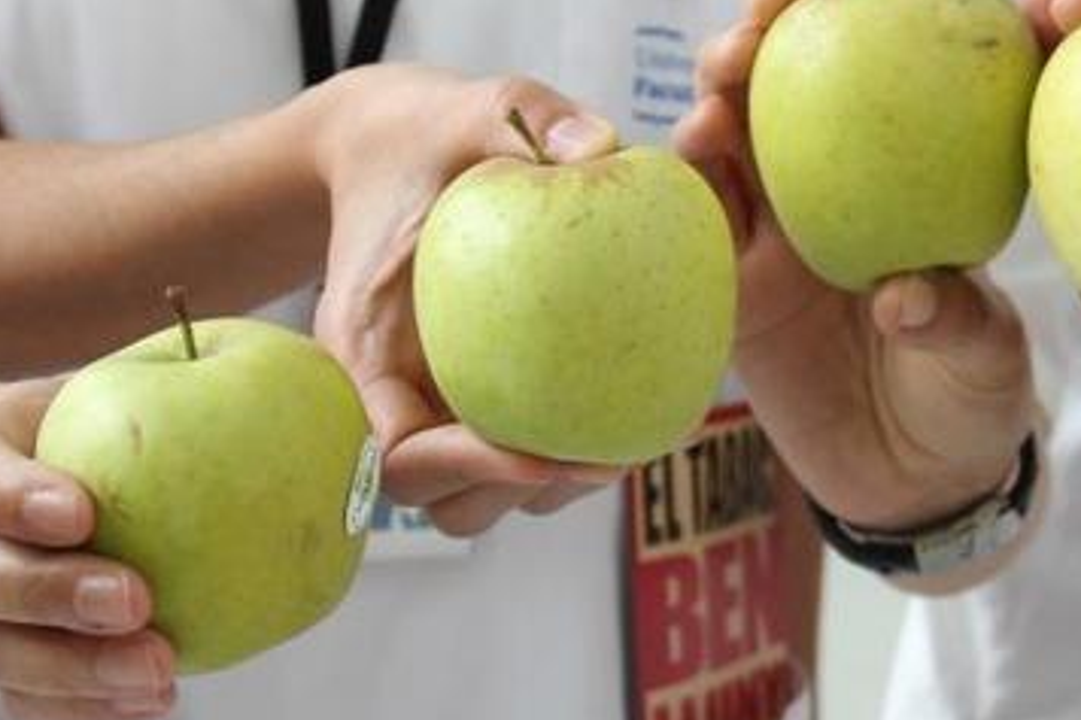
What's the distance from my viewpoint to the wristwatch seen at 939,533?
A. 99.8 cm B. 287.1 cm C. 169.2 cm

A

